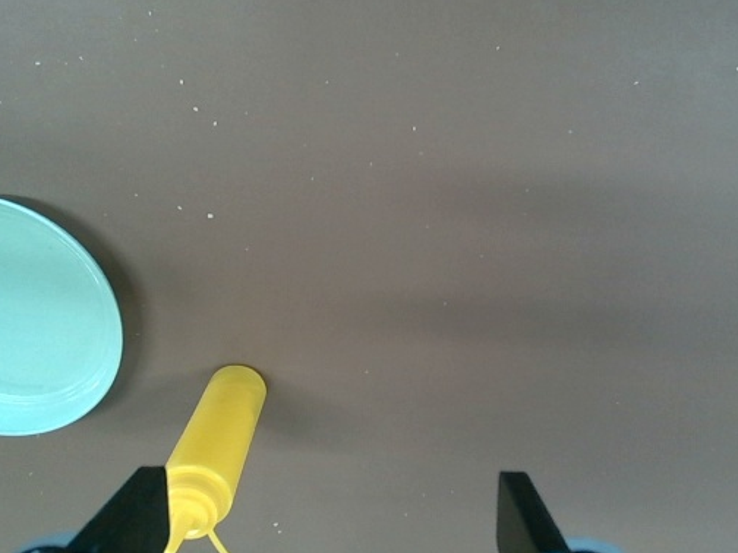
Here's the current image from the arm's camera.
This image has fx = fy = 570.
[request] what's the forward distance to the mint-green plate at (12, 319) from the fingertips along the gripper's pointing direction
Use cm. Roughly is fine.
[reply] 28 centimetres
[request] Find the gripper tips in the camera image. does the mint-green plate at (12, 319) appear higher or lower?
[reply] higher
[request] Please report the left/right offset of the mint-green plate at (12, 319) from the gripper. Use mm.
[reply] left 273 millimetres
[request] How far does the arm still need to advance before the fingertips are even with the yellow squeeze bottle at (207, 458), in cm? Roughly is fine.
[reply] 19 centimetres
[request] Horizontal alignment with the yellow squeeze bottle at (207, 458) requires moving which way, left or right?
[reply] left
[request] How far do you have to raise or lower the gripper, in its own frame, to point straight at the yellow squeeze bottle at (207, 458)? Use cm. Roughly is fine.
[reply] down 8 centimetres
